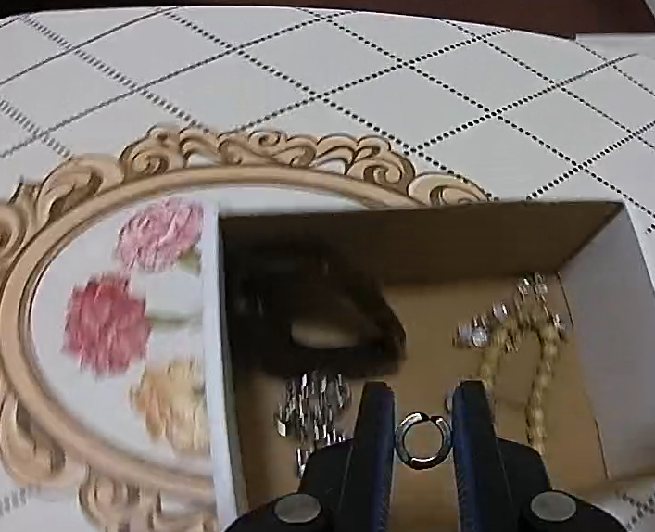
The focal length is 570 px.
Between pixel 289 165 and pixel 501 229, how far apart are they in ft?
0.389

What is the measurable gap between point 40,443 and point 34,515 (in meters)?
0.033

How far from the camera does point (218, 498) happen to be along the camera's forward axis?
16.0cm

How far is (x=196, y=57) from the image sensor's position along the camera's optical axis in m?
0.320

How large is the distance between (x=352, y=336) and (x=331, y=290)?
3.8 cm

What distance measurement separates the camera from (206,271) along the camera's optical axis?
19.0cm

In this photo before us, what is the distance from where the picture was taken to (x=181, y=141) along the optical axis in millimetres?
294

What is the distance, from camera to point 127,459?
0.225 m

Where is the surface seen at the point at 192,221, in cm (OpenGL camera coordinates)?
(-6.7, 2.1, -27.5)

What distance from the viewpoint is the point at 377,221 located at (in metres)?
0.216

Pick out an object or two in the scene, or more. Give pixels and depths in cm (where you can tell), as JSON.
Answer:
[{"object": "white diamond-patterned table", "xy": [413, 82], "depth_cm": 33.0}, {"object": "dark hair clip", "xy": [320, 316], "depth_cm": 25.9}, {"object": "open white cardboard box", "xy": [637, 322], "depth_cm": 21.7}, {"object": "small silver ring", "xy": [422, 439]}, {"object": "beaded necklace", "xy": [540, 361]}, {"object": "oval gold-framed floral tray", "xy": [80, 322], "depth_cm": 24.8}]

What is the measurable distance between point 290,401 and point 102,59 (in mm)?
231

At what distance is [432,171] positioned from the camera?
30.3cm

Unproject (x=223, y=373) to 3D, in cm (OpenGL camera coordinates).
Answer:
(-3.4, -3.5, -18.1)

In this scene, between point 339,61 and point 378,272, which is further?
point 339,61

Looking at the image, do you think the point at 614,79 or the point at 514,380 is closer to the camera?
the point at 514,380

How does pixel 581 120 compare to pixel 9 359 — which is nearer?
pixel 9 359

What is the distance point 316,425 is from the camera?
23.8cm
